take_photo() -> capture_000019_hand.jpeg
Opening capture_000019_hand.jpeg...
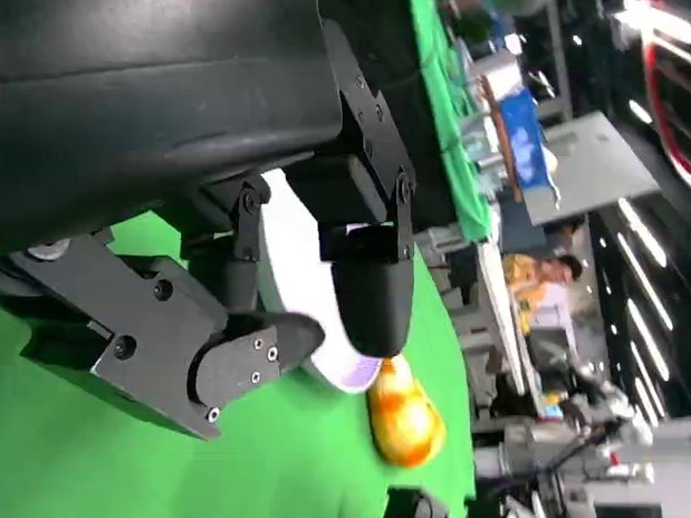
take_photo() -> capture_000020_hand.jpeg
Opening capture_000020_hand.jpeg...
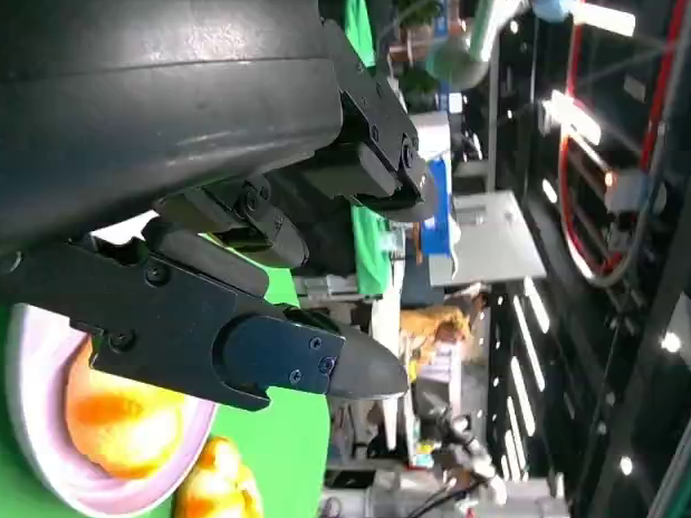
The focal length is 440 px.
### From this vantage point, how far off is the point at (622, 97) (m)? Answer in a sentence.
Relative to the camera, the point at (622, 97) sits at a depth of 4.609 meters.

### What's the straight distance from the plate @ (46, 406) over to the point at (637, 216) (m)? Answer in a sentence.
The real-world distance between the plate @ (46, 406) and the point at (637, 216) is approximately 4.901 meters.

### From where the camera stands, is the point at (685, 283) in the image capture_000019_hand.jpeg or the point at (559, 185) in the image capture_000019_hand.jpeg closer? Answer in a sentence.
Comparing the point at (685, 283) in the image capture_000019_hand.jpeg and the point at (559, 185) in the image capture_000019_hand.jpeg, the smaller distance from the camera belongs to the point at (559, 185) in the image capture_000019_hand.jpeg.

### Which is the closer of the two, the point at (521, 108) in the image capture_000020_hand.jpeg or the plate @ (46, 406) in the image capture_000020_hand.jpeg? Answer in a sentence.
In the depth comparison of the point at (521, 108) in the image capture_000020_hand.jpeg and the plate @ (46, 406) in the image capture_000020_hand.jpeg, the closer one is the plate @ (46, 406) in the image capture_000020_hand.jpeg.

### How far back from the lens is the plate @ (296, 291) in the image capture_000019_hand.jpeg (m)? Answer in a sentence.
The plate @ (296, 291) in the image capture_000019_hand.jpeg appears at a camera distance of 0.314 meters.

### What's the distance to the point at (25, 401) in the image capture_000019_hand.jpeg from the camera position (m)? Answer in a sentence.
From the lens, the point at (25, 401) in the image capture_000019_hand.jpeg is about 0.139 meters away.

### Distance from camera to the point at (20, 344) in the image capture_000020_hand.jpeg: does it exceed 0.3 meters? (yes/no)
no

